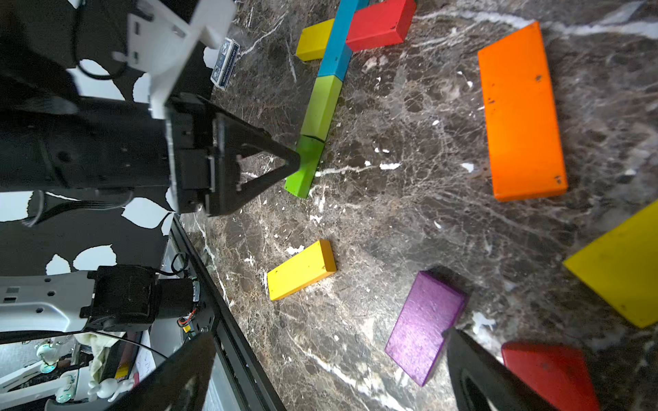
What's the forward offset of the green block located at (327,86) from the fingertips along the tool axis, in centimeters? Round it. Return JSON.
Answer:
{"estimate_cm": 21}
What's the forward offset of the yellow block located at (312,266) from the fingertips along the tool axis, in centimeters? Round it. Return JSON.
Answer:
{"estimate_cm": 11}
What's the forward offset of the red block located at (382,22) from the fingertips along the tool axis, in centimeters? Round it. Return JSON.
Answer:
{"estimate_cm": 19}
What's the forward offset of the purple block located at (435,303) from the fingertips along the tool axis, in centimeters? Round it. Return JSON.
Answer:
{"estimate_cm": 4}
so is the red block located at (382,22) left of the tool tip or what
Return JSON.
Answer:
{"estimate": false}
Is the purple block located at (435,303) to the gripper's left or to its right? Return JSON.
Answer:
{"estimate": "right"}
